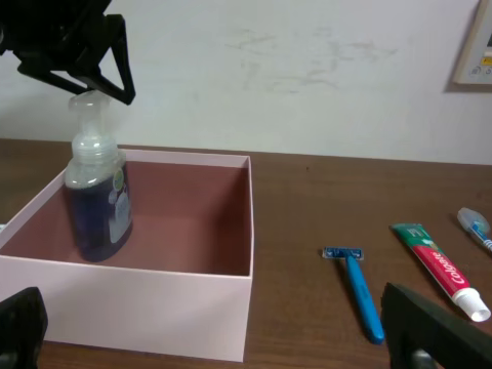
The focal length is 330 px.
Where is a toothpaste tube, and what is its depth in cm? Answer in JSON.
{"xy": [411, 234], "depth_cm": 39.0}
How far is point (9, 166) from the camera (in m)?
0.561
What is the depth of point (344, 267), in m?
0.357
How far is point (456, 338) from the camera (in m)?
0.066
